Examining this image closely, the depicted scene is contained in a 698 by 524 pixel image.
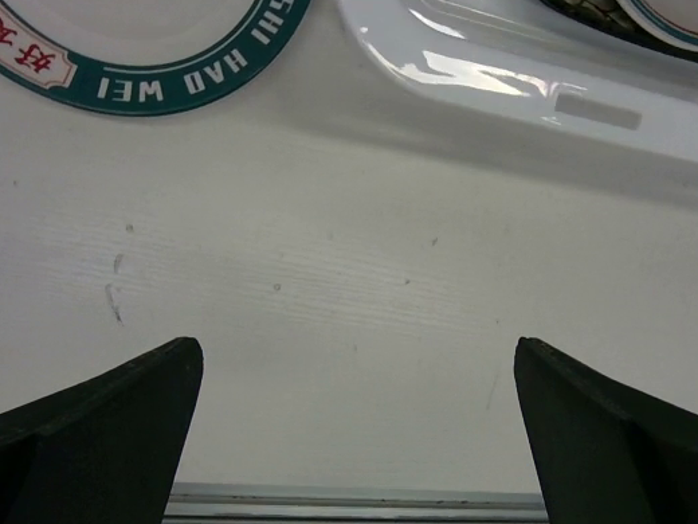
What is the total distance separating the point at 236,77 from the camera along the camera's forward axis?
0.927 feet

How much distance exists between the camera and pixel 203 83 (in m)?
0.283

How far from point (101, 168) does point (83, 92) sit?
43 millimetres

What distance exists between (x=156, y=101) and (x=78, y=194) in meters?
0.071

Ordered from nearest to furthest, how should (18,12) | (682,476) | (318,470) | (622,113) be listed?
(682,476)
(622,113)
(18,12)
(318,470)

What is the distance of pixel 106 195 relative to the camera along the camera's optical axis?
30.3cm

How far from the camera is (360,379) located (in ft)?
1.179

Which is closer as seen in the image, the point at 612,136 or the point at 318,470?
the point at 612,136

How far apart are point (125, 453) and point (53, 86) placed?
22.9cm

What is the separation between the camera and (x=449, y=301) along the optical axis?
14.08 inches

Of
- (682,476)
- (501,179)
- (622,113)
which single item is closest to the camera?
(682,476)

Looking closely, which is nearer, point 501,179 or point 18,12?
point 18,12

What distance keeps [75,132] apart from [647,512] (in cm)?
31.0

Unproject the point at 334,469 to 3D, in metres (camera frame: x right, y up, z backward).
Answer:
(-0.010, -0.150, -0.373)

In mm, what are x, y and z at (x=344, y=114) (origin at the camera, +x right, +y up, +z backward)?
(-2, 87, -316)

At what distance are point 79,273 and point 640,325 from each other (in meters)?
0.394

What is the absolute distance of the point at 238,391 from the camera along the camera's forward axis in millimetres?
345

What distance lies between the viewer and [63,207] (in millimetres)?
301

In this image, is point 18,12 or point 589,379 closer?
point 589,379

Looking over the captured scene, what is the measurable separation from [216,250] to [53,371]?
0.123m

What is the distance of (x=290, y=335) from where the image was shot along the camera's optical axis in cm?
34.3

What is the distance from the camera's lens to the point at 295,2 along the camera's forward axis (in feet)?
0.918

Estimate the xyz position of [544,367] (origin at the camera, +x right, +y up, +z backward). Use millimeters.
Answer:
(47, -25, -122)
